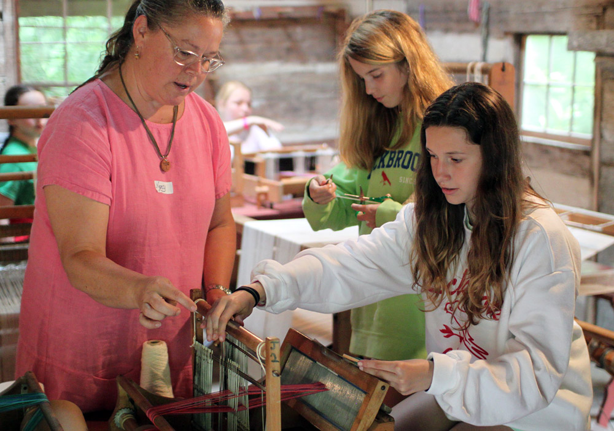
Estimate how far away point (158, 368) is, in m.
1.39
